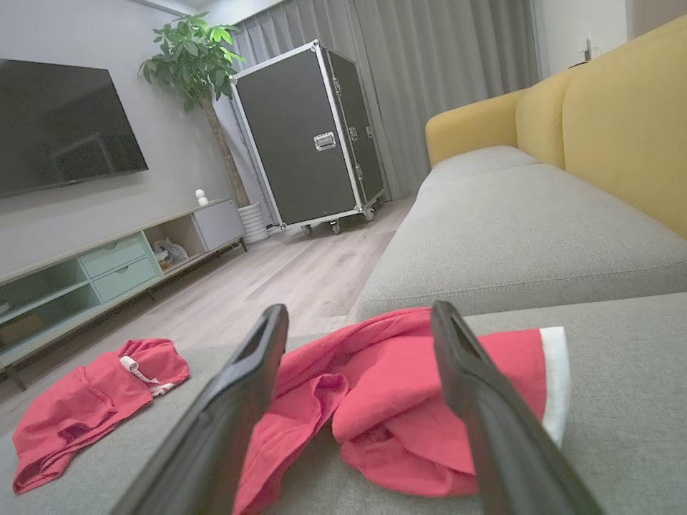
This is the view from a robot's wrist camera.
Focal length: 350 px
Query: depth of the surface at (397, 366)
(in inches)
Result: 9.4 in, roughly.
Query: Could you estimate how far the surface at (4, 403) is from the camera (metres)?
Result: Around 1.483 m.
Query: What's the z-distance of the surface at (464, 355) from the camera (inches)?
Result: That's 3.2 in.
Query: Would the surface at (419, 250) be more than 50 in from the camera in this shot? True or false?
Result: False
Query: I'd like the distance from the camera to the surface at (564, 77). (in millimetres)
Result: Estimated at 1353 mm.
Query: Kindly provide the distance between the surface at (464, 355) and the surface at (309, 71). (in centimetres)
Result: Just about 271.0 cm.
